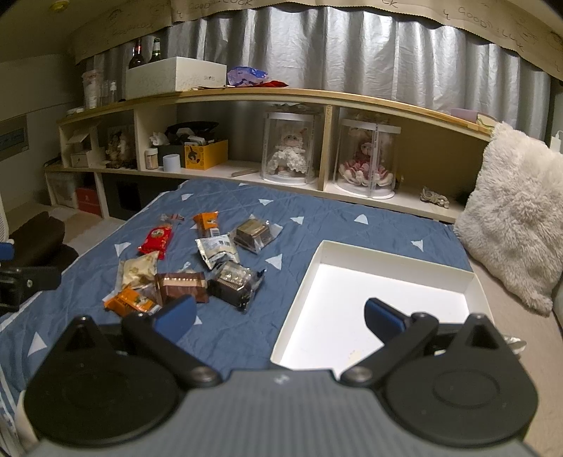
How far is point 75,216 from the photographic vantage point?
3.685 feet

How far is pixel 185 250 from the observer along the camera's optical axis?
1.647 feet

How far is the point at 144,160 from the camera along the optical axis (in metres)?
0.90

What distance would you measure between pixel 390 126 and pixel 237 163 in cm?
60.1

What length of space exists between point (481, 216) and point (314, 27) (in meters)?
0.89

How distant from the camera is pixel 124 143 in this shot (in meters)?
0.94

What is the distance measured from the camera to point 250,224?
0.54 meters

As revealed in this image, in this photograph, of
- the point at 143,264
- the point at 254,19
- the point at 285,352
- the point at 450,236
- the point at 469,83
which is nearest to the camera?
the point at 285,352

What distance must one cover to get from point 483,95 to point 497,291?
768 mm

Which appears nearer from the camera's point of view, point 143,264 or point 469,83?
point 143,264

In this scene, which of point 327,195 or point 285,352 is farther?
point 327,195

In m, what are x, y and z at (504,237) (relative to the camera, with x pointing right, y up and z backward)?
(0.508, 0.002, -0.438)

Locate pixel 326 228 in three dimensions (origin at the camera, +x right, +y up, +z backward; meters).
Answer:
(0.103, 0.023, -0.600)

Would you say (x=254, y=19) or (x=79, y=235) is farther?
(x=79, y=235)

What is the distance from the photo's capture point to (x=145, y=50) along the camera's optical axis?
2.898 ft

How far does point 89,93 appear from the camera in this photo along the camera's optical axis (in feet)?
2.81

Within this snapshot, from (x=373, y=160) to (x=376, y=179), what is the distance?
0.215ft

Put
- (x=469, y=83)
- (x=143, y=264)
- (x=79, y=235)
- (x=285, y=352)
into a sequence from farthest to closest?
(x=79, y=235)
(x=469, y=83)
(x=143, y=264)
(x=285, y=352)

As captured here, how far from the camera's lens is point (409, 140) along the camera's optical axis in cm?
81.8

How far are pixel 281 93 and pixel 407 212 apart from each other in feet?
1.61

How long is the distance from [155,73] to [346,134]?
65.9 centimetres

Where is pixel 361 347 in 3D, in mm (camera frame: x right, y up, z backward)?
(113, -155, -338)

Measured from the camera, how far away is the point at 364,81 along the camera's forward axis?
2.657ft
